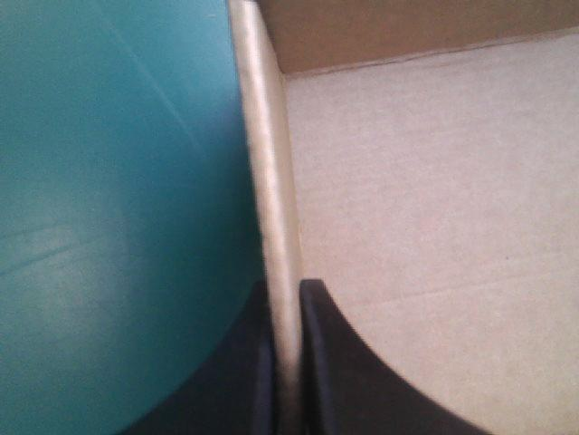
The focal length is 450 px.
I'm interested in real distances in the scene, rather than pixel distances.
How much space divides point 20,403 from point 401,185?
18.6 cm

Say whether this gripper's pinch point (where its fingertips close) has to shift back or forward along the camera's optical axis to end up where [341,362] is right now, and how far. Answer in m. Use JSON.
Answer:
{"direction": "back", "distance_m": 0.042}

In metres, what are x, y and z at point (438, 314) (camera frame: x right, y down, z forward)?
(0.062, 0.048, 0.183)

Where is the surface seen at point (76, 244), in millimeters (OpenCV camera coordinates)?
(-87, 20, 187)

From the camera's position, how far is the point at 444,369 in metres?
0.18

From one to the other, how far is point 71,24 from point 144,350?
136mm

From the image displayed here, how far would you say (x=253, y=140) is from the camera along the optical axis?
8.6cm

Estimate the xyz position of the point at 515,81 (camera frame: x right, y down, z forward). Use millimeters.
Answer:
(88, -44, 173)

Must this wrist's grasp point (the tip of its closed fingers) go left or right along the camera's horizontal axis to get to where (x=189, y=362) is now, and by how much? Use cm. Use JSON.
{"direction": "left", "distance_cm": 4.3}

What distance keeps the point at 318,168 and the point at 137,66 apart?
8.3 cm

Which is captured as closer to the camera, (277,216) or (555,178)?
(277,216)

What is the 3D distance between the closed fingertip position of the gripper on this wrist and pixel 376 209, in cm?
7.1

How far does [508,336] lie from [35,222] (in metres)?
0.20

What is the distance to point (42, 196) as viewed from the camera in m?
0.18

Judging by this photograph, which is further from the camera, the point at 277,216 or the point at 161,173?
the point at 161,173

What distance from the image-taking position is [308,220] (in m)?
0.18

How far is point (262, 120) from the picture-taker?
0.09m

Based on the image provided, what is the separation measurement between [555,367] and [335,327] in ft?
0.48

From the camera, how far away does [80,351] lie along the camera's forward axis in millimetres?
193

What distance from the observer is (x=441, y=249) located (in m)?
0.18

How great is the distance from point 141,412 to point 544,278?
179mm

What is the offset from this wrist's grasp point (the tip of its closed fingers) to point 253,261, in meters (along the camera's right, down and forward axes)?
(-0.015, -0.003, 0.070)

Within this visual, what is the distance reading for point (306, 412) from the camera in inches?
3.65

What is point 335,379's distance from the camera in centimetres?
7.3
